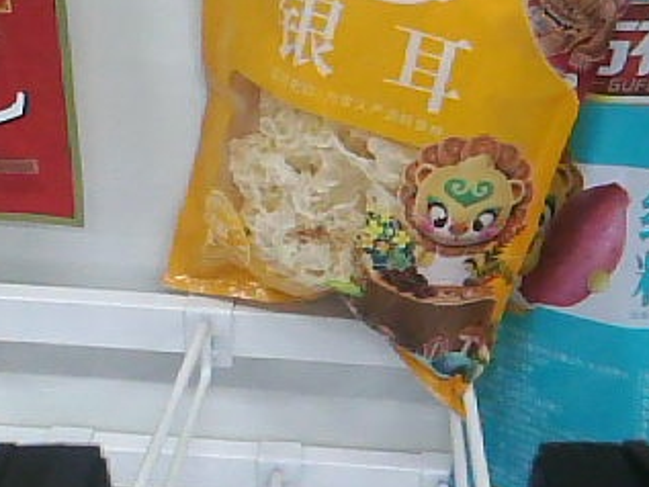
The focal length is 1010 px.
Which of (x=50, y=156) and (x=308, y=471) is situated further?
(x=308, y=471)

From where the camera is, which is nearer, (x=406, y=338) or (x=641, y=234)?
(x=641, y=234)

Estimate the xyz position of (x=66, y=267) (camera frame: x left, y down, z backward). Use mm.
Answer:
(142, 14, -556)

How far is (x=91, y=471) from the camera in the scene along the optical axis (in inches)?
4.20

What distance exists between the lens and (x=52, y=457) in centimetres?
10.9

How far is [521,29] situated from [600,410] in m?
0.180

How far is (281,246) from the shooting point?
1.570 ft

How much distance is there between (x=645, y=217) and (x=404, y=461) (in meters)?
0.229

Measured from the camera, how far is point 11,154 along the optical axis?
478 millimetres

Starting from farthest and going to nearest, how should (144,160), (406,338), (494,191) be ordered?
(144,160) > (406,338) > (494,191)

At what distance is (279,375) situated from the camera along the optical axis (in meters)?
0.584

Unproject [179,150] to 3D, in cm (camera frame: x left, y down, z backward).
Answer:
(7.6, -4.8, -52.6)

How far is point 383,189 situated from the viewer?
44.5cm

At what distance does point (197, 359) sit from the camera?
21.29 inches

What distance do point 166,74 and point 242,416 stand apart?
8.26 inches

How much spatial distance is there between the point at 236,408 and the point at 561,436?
0.200 metres

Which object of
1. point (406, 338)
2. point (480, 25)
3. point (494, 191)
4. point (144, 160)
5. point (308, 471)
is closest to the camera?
point (480, 25)

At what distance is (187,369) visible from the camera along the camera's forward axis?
1.771ft

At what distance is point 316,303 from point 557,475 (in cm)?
42.6

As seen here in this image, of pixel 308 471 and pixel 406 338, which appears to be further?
pixel 308 471

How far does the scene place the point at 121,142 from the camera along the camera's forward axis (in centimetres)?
52.4

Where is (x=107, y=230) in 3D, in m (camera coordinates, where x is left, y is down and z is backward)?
(0.117, -0.007, -0.547)
